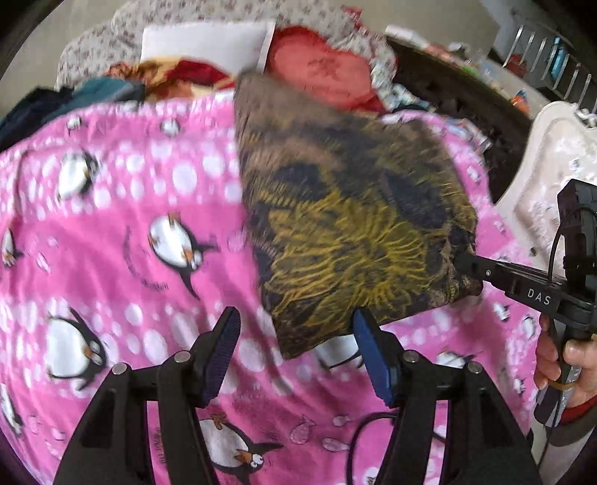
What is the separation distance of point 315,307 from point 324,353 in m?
0.03

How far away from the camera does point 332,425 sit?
0.10 m

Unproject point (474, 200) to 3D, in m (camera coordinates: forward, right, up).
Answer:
(0.356, 0.360, 0.103)

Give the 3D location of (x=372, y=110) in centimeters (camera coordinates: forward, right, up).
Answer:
(55.6, 22.1, 41.2)

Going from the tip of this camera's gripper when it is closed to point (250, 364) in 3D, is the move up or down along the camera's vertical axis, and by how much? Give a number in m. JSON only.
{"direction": "down", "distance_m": 0.026}

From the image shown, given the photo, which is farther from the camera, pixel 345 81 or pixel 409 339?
pixel 345 81

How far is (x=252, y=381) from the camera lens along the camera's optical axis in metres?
0.11

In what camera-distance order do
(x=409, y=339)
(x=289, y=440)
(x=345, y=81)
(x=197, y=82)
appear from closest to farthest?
(x=289, y=440) → (x=409, y=339) → (x=197, y=82) → (x=345, y=81)

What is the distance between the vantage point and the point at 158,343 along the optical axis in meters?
0.10

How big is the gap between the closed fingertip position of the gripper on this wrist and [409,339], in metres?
0.10

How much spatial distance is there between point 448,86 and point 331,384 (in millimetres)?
1101

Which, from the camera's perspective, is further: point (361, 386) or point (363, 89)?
point (363, 89)

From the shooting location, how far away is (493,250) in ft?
0.96

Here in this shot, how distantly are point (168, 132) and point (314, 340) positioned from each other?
1.067ft

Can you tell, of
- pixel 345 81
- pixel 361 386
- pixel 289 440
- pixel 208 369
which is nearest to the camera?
pixel 208 369

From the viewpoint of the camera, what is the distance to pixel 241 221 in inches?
5.79

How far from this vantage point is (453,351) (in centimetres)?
15.0

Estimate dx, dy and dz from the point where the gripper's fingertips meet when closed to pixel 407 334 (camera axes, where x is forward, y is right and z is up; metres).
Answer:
(0.021, 0.084, -0.029)

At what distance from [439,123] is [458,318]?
1.623 feet

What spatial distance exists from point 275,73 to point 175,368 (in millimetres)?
717

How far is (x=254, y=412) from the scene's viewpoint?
9.8 centimetres

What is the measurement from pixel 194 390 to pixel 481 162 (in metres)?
0.65

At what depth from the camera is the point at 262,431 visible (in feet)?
0.30

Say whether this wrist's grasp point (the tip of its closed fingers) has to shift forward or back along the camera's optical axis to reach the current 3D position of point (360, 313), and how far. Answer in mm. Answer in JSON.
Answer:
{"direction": "back", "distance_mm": 26}

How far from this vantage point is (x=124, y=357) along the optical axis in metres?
0.09

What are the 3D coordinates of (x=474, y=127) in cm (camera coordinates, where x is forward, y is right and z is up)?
(47.2, 54.8, 38.1)
